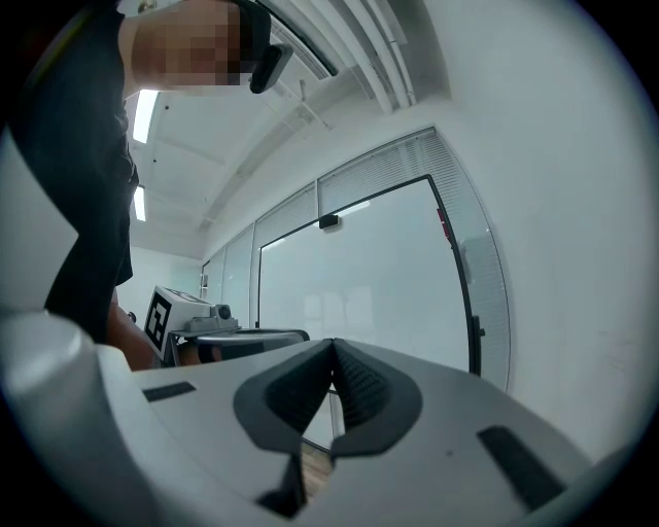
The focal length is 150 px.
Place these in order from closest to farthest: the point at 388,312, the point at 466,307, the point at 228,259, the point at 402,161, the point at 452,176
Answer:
the point at 466,307 → the point at 388,312 → the point at 452,176 → the point at 402,161 → the point at 228,259

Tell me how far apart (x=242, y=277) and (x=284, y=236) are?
4.308 feet

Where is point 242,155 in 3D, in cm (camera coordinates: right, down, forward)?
(-130.8, -164.1, 185.6)

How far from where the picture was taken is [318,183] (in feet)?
4.500

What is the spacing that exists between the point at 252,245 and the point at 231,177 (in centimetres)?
147.2

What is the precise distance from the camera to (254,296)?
1686 mm

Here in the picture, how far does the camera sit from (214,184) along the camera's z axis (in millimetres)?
2290

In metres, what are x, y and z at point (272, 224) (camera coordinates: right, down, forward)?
(-0.668, -0.472, 1.703)

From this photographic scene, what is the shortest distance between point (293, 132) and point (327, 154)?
981mm

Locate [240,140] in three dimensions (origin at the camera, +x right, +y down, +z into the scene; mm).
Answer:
(-1292, -1806, 1695)

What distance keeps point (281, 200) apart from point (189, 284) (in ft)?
11.183

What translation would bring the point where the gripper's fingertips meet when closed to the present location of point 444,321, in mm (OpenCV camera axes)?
(399, 140, 341)

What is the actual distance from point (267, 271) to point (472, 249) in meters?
1.281

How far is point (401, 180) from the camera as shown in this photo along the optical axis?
0.930 meters

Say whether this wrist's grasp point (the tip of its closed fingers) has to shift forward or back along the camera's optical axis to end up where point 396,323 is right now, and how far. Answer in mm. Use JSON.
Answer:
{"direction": "forward", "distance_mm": 439}

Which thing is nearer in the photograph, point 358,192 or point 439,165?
point 439,165

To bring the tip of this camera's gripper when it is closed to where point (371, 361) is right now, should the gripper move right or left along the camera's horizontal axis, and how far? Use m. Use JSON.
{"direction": "right", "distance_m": 0.029}

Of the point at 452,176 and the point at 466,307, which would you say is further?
the point at 452,176

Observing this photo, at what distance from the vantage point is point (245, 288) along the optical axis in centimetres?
184.3

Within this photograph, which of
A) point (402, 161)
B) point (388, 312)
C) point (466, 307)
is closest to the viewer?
point (466, 307)

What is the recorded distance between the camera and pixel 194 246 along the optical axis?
322.1 cm

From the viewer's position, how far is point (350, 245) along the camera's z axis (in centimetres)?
71.3

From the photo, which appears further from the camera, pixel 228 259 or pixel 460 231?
pixel 228 259

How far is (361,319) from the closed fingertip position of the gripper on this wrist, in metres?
0.569

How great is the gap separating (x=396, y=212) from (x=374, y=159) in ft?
2.588

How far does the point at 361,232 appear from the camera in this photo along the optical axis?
0.688 meters

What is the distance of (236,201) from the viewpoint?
2489 mm
